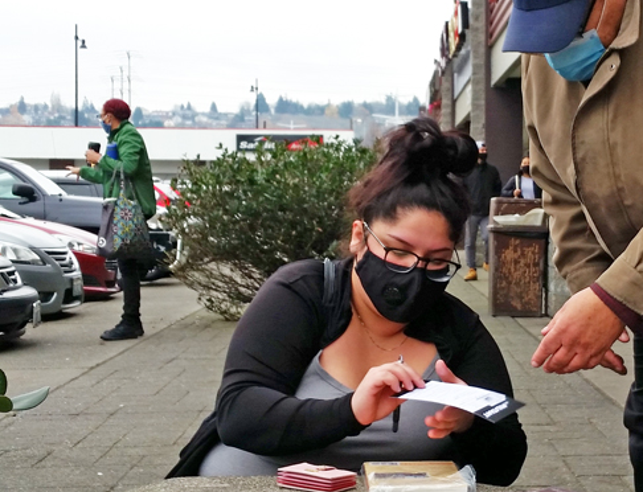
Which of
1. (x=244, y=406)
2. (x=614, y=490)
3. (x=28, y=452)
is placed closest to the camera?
(x=244, y=406)

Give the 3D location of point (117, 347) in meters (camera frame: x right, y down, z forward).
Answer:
(-1.64, 0.81, 9.03)

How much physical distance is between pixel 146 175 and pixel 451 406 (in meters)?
7.16

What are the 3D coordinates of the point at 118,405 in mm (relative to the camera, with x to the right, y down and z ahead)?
(-1184, 931, 6569)

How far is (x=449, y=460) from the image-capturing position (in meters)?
2.95

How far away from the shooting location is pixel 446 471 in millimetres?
2551

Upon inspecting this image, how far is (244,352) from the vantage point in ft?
9.73

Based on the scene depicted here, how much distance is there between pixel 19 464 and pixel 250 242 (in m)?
4.77

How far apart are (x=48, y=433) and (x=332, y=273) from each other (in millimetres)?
3236

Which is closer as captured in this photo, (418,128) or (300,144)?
(418,128)

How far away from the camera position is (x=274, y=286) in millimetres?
3083

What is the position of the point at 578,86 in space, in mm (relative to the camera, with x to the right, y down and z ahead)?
(633, -392, 2721)

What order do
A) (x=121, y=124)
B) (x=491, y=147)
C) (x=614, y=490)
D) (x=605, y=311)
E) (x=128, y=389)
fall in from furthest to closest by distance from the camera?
(x=491, y=147), (x=121, y=124), (x=128, y=389), (x=614, y=490), (x=605, y=311)

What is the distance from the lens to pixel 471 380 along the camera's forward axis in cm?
306

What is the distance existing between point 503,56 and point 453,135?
14.5 m

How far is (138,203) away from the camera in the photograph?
9.39 m

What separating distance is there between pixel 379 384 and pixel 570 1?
97 centimetres

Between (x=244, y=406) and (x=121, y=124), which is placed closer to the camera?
(x=244, y=406)

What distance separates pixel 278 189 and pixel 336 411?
710cm

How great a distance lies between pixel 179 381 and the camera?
24.0ft

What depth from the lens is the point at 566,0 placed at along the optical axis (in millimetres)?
2436

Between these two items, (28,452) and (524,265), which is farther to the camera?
(524,265)

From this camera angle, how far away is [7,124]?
5973 centimetres
